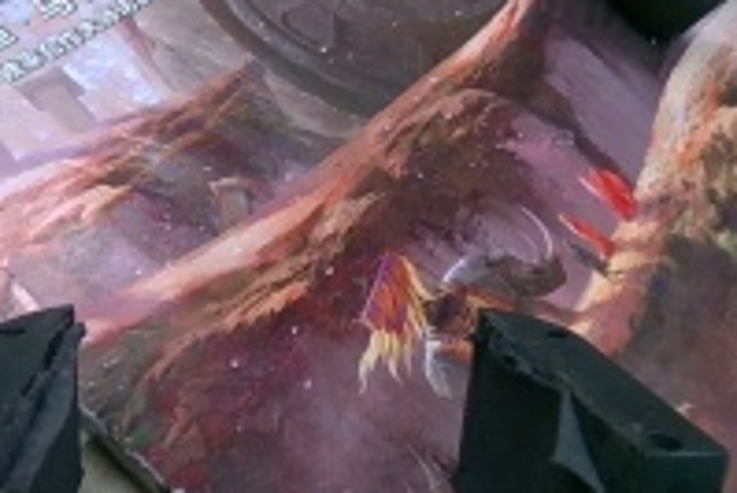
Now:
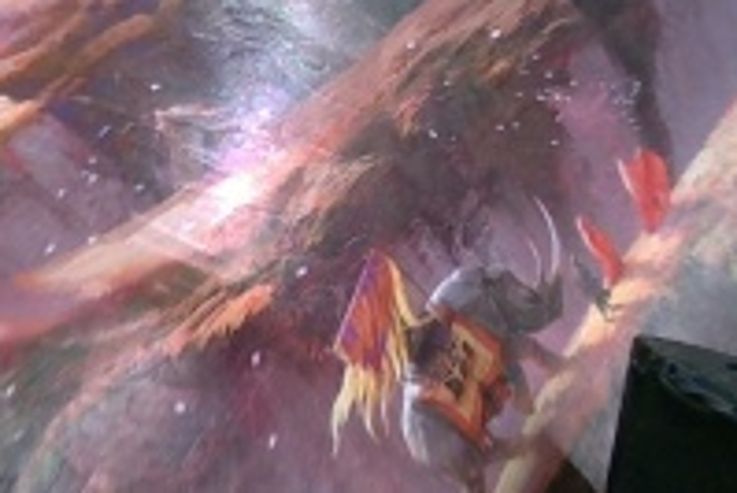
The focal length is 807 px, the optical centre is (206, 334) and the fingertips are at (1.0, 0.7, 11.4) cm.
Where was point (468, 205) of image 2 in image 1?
[552, 42]
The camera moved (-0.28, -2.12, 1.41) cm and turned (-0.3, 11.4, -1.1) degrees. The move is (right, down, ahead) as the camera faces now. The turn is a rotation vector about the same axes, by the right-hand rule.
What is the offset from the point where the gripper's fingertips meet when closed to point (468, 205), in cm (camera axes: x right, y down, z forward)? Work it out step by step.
Match in image 1: (552, 42)
Lens distortion: small
With the camera's turn undone = (552, 42) rotated by (0.3, -11.4, 1.1) degrees = (380, 60)
Disparity in y = 60 - 205 = -145 px
Pixels from centre = 60 - 334 = -274 px
Depth = (focal length × move down - pixels from centre × move ahead) / disparity = (807 × (-2.12) - (-274) × 1.41) / (-145) = (-1710.84 - (-386.34)) / (-145) = -1324.5 / (-145) = 9.1 cm
Right of the camera = (x - centre x) × depth / focal length = (468 - 206) × 9.1 / 807 = 3.0 cm
Down from the camera = (y - centre y) × depth / focal length = (205 - 334) × 9.1 / 807 = -1.5 cm
Offset = (right, down, depth) - fingertips = (3.0, -1.5, 9.1) - (1.0, 0.7, 11.4) = (2.0, -2.2, -2.3) cm
Is that point where the fingertips would close? no
